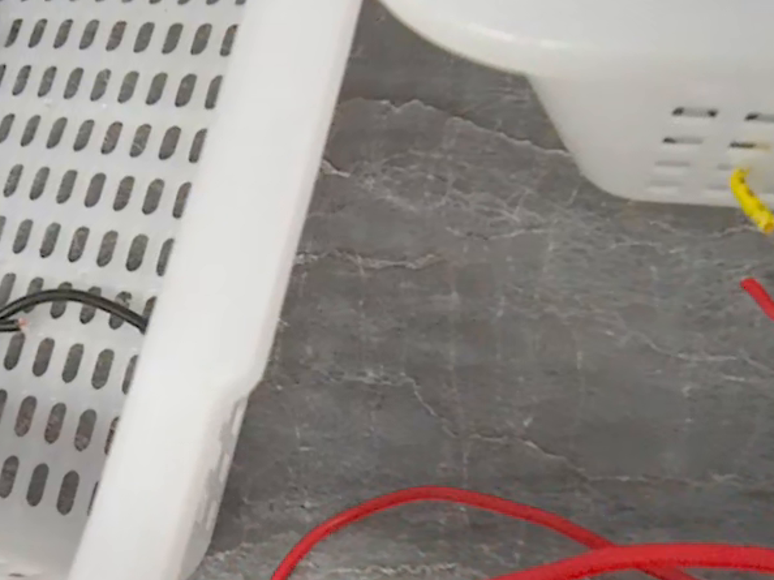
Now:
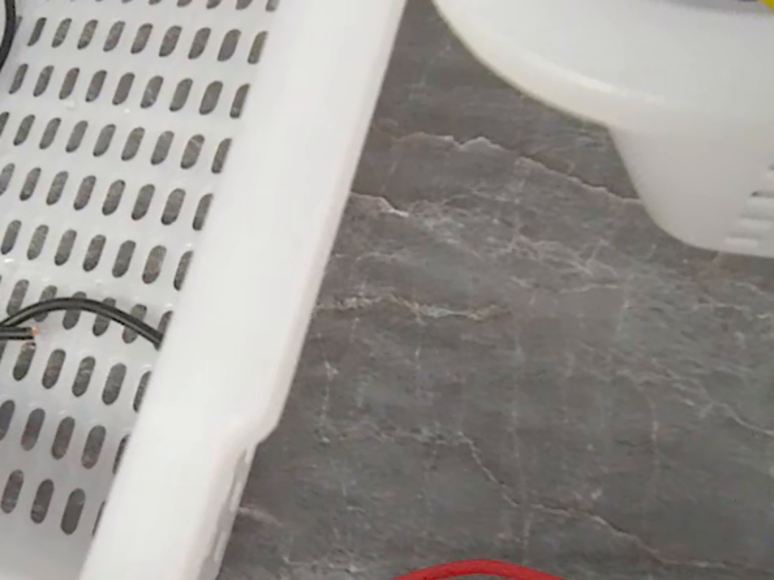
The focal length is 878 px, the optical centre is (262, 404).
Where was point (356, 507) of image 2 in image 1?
[309, 448]
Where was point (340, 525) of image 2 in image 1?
[295, 466]
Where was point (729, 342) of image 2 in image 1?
[644, 276]
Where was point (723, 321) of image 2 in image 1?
[639, 257]
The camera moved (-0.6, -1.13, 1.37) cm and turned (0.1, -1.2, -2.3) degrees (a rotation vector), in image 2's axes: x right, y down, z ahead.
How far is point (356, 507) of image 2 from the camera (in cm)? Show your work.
Match in image 1: (309, 448)
Lens distortion: small
Corrected for the turn = (309, 448) rotated by (-0.1, 1.2, 2.3) degrees = (326, 452)
Shift in y = 452 - 507 = -55 px
Pixels from centre = 452 - 404 = 48 px
Depth = (focal length * move down - pixels from centre * move ahead) / shift = (878 * (-1.13) - 48 * 1.37) / (-55) = (-992.14 - 65.76) / (-55) = -1057.9 / (-55) = 19.2 cm
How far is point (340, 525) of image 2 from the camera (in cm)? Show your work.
Match in image 1: (295, 466)
Lens distortion: small
Corrected for the turn = (295, 466) rotated by (-0.1, 1.2, 2.3) degrees = (311, 469)
Shift in y = 469 - 525 = -56 px
Pixels from centre = 469 - 404 = 65 px
Depth = (focal length * move down - pixels from centre * move ahead) / shift = (878 * (-1.13) - 65 * 1.37) / (-56) = (-992.14 - 89.05) / (-56) = -1081.19 / (-56) = 19.3 cm
